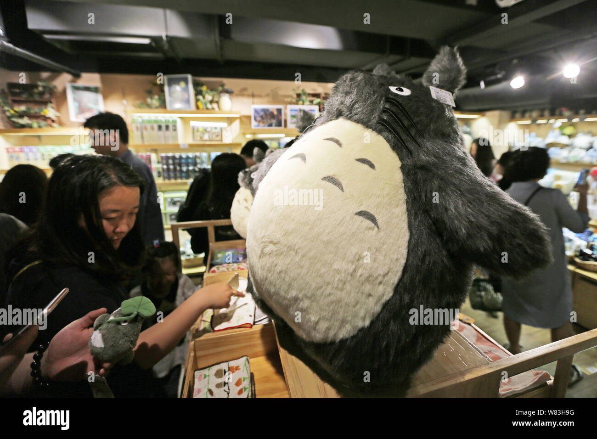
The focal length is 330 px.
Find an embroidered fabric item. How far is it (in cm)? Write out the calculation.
Position in the image: (225, 380)
Edge pixels: (194, 385), (252, 375)
Apparent size = sqrt((252 - 194)^2 + (385 - 375)^2) = 59 px
True size ≈ 15.3 cm
Depth = focal length * true size / apparent size = 330 * 15.3 / 59 = 85.6 cm
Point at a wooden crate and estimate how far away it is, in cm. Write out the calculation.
Position in the image: (236, 349)
Edge pixels: (189, 351), (281, 363)
Apparent size = sqrt((281 - 189)^2 + (363 - 351)^2) = 93 px
True size ≈ 26.2 cm
Depth = focal length * true size / apparent size = 330 * 26.2 / 93 = 93.0 cm
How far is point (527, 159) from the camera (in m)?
1.236
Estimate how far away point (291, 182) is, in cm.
54.2
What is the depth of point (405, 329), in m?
0.525
